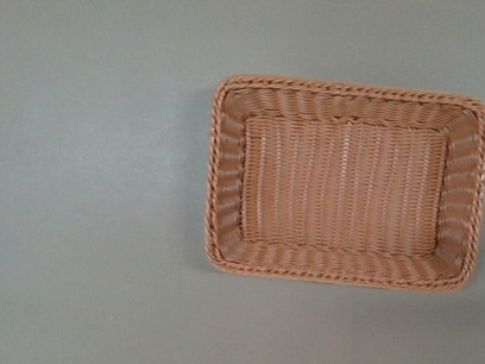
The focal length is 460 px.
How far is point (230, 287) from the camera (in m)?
0.654
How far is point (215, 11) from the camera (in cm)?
60.5
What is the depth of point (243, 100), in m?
0.585
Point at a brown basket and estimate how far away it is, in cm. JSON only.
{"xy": [351, 183], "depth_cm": 63.2}
